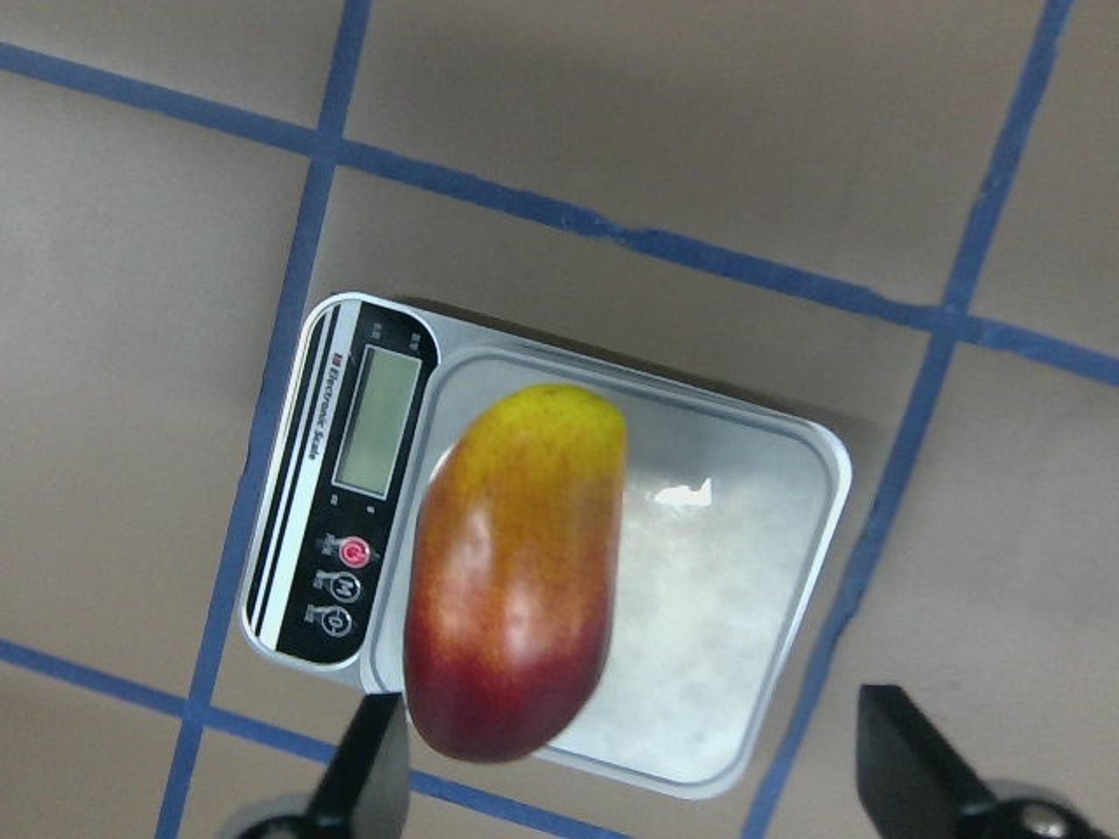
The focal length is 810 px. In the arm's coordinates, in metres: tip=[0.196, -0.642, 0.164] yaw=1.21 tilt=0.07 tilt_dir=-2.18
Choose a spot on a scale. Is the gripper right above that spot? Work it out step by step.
Scale: pixel (736, 485)
Spot straight below the gripper: (627, 553)
Error right in the picture ≈ 0.037 m
Error up in the picture ≈ 0.024 m
Picture right, in the arm's axes = (cos(yaw), sin(yaw)) = (cos(1.21), sin(1.21)) = (0.353, 0.936)
Picture up, in the arm's axes = (-sin(yaw), cos(yaw)) = (-0.936, 0.353)
Move = error right × picture right + error up × picture up = 0.037 × (0.353, 0.936) + 0.024 × (-0.936, 0.353) = (-0.009, 0.043) m
New position = tip + move = (0.196, -0.642) + (-0.009, 0.043) = (0.187, -0.599) m
Distance to move = √((-0.009)² + 0.043²) = 0.044 m
Lined up (within 0.02 m)? 0.044 ≥ 0.02, so no
